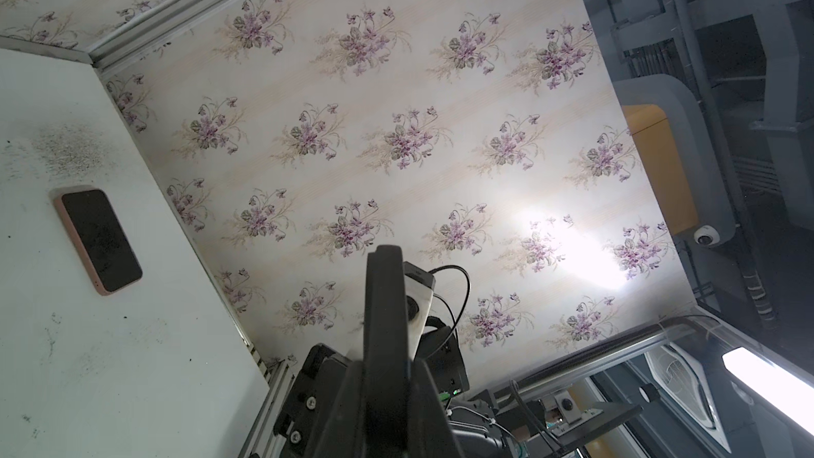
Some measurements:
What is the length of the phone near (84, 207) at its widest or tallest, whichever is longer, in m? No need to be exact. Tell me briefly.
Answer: 0.15 m end to end.
